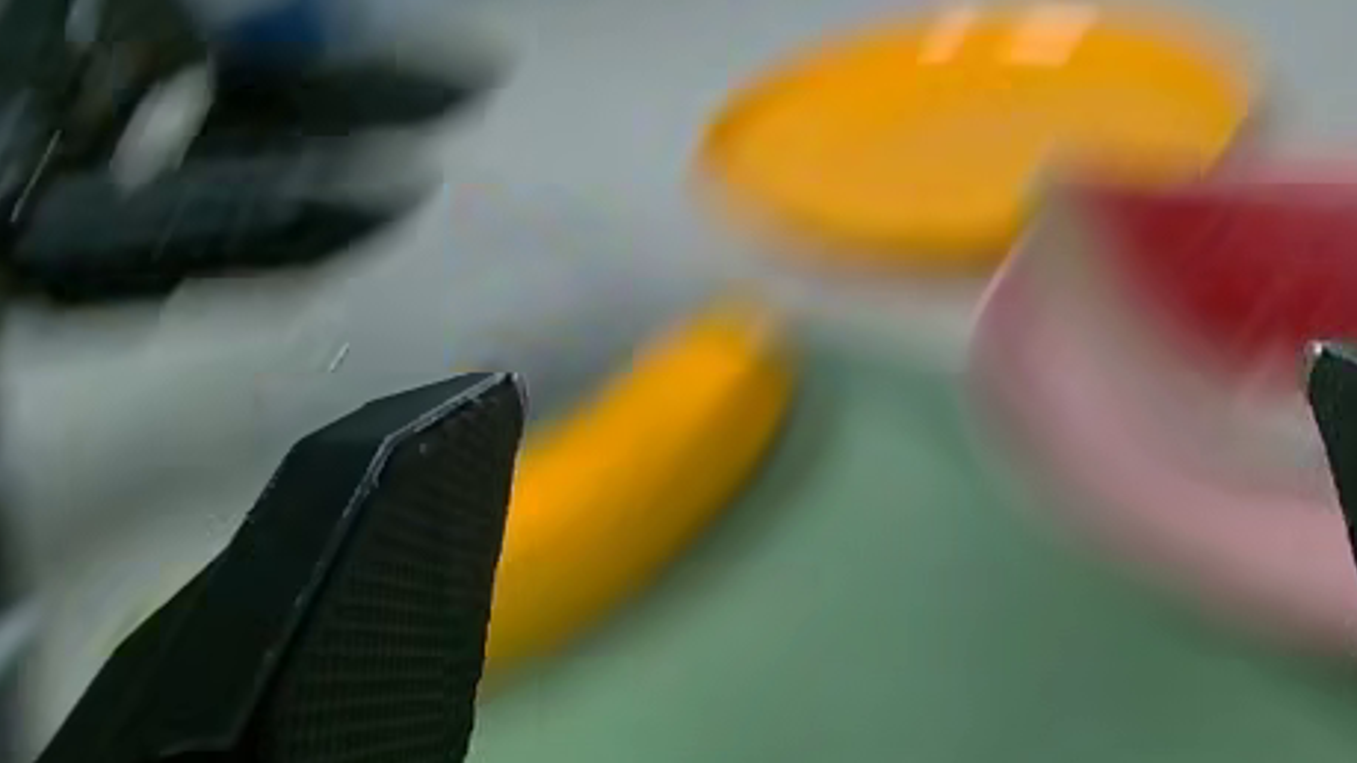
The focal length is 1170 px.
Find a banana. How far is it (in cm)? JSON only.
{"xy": [622, 480], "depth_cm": 24.4}
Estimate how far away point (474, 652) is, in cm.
8.8
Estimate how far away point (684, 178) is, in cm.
45.5
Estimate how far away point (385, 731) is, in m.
0.072
